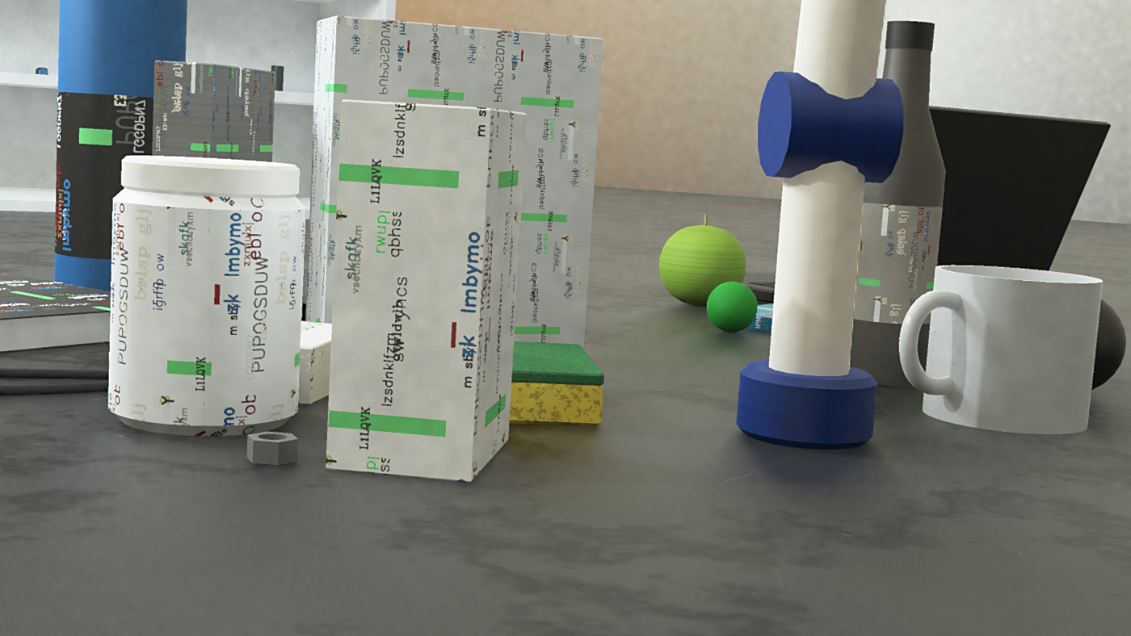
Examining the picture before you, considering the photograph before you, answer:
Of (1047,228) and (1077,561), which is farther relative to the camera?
(1047,228)

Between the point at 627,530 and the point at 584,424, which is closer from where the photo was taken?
the point at 627,530

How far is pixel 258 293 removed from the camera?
0.67 metres

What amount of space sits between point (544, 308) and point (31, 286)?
1.205ft

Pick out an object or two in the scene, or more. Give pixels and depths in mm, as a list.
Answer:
- box (424, 288): 612 mm
- mug (1006, 348): 806 mm

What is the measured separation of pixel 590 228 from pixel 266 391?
0.31 metres

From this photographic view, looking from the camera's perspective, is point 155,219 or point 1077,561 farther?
point 155,219

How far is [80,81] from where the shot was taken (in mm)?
1032

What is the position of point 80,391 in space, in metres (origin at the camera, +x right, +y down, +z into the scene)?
(-0.249, 0.037, 0.759)

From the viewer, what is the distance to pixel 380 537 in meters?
0.53

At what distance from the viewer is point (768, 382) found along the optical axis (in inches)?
28.88

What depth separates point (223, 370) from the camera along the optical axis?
26.37 inches

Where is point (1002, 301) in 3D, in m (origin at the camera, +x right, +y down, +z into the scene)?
(0.237, -0.009, 0.805)

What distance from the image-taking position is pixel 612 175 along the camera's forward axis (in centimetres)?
441.9

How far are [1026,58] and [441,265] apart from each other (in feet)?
12.23

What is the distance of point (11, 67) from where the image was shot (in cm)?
226.6

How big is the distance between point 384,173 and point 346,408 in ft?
0.33

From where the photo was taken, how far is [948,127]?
52.16 inches
